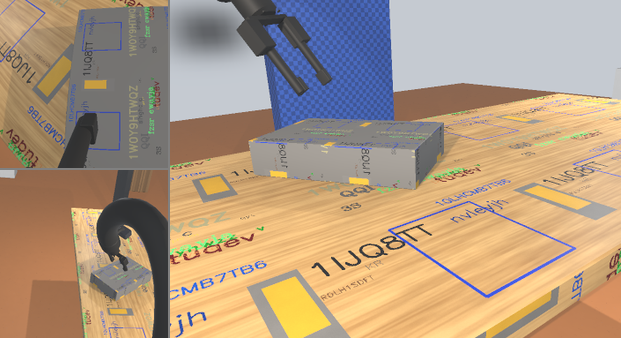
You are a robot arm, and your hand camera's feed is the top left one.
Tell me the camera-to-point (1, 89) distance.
32.0 centimetres.
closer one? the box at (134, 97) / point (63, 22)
The box at (134, 97).
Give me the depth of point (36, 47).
32.5 centimetres.
